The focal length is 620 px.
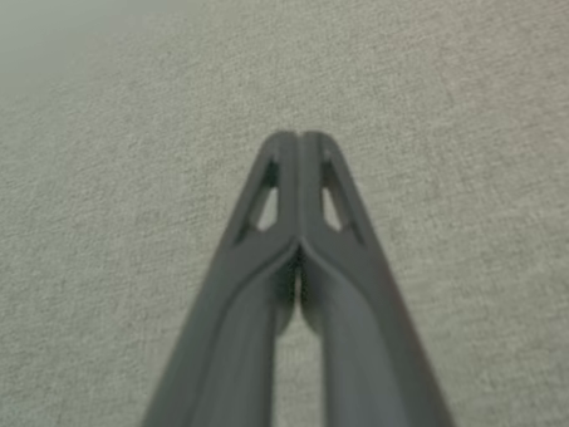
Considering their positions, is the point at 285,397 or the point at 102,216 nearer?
the point at 285,397

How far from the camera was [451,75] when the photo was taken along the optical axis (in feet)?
0.77

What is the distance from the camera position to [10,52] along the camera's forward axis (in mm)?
790

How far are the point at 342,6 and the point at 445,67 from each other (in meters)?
0.09

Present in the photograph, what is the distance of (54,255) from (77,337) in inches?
1.93

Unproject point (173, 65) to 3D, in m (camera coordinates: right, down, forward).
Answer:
(-0.062, -0.083, 0.337)

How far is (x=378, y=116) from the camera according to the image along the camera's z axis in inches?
9.27

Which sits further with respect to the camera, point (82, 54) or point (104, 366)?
point (82, 54)

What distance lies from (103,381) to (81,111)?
180 millimetres

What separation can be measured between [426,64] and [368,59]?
29 millimetres

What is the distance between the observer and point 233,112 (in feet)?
0.92

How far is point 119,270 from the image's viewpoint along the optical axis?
0.801 ft

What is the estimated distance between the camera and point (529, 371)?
162mm

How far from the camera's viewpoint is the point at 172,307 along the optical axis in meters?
0.22

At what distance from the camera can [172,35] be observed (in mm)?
369

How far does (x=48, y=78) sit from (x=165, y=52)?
105 millimetres

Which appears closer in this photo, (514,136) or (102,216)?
(514,136)

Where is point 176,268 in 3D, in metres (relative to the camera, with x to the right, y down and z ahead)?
(-0.039, 0.019, 0.232)

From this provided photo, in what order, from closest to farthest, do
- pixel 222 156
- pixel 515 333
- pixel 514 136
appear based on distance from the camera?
pixel 515 333, pixel 514 136, pixel 222 156

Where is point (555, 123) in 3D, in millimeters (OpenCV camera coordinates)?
(90, -30, 199)

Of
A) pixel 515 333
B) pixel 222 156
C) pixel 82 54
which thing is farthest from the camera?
pixel 82 54

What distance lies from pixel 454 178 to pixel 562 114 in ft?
0.14

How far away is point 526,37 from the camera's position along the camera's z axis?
23.0cm
